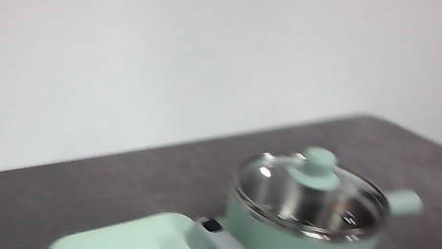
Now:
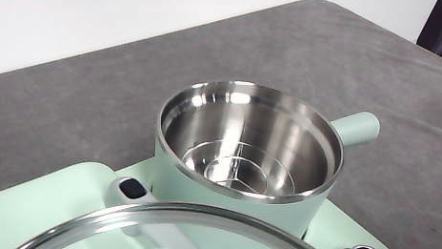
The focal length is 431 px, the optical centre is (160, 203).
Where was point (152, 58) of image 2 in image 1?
[220, 151]
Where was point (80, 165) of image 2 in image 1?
[164, 214]
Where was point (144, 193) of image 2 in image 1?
[221, 228]
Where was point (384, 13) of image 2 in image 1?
[432, 131]
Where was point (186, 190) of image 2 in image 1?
[254, 233]
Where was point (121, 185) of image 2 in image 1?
[202, 223]
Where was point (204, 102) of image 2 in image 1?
[268, 173]
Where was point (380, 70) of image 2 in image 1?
[427, 172]
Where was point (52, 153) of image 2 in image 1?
[136, 214]
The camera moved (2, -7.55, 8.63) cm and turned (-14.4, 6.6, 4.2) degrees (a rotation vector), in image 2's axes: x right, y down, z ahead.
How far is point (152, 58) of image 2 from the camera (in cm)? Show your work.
Match in image 1: (220, 151)
Lens distortion: small
Corrected for the turn = (220, 151) rotated by (14.4, -6.6, -4.2) degrees = (164, 33)
Shift in y = 33 − 58 = -25 px
Pixels from centre = 33 − 203 = -170 px
Depth = (focal length × move down − pixels from centre × move ahead) ÷ shift = (431 × (-7.55) − (-170) × 8.63) ÷ (-25) = (-3254.05 − (-1467.1)) ÷ (-25) = -1786.95 ÷ (-25) = 71.5 cm
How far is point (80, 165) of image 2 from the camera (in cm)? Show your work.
Match in image 1: (164, 214)
Lens distortion: small
Corrected for the turn = (164, 214) rotated by (14.4, -6.6, -4.2) degrees = (110, 105)
Shift in y = 105 − 165 = -60 px
Pixels from centre = 105 − 203 = -98 px
Depth = (focal length × move down − pixels from centre × move ahead) ÷ shift = (431 × (-7.55) − (-98) × 8.63) ÷ (-60) = (-3254.05 − (-845.74)) ÷ (-60) = -2408.31 ÷ (-60) = 40.1 cm
